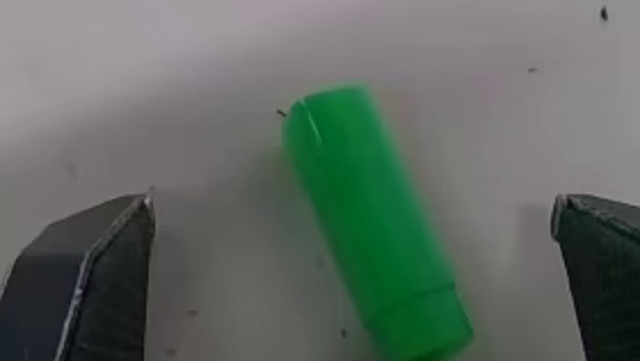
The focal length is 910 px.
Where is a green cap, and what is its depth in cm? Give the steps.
Position in the image: (396, 268)
Edges: (332, 248), (421, 208)
Size in pixels = sqrt((421 - 332)**2 + (248 - 208)**2) = 98 px
Real size ~ 1.2 cm
Depth = focal length * real size / size in pixels = 910 * 1.2 / 98 = 11.1 cm
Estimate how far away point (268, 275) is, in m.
0.108
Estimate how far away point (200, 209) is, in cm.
11.2
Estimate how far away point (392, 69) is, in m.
0.122
